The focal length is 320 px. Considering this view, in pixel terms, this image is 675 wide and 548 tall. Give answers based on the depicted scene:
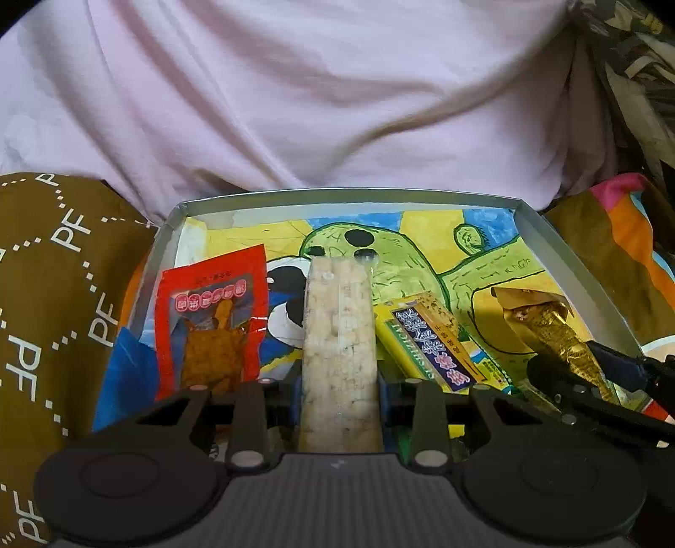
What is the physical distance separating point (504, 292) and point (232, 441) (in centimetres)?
16.7

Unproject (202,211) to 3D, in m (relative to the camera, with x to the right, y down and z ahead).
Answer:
(-0.119, -0.070, 0.246)

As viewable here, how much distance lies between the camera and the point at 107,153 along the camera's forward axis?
0.19 meters

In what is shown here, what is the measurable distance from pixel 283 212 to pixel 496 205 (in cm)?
21.9

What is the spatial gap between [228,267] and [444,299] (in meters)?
0.16

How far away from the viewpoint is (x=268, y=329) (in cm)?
19.7

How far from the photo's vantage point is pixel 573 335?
141 millimetres

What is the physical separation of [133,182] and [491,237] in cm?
33.2

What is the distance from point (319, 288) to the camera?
0.515ft

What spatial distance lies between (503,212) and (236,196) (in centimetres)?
26.8

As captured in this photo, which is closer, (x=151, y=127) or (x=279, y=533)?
(x=279, y=533)

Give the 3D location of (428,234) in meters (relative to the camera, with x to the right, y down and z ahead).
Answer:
(0.081, -0.053, 0.274)

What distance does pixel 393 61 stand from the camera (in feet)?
0.71

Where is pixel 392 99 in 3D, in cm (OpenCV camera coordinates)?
(4.6, -16.8, 23.2)

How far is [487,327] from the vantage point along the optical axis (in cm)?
20.9

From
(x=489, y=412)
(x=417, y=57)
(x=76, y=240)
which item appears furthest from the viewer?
(x=417, y=57)

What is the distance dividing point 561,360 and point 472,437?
0.318 feet

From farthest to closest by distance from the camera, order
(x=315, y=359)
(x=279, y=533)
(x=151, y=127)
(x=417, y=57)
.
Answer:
(x=417, y=57), (x=151, y=127), (x=315, y=359), (x=279, y=533)

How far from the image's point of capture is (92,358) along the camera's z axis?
0.489ft

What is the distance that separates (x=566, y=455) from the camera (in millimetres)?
49

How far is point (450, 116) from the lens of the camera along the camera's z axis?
0.26m

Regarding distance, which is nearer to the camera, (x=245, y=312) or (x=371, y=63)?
(x=245, y=312)

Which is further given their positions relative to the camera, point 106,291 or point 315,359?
point 106,291
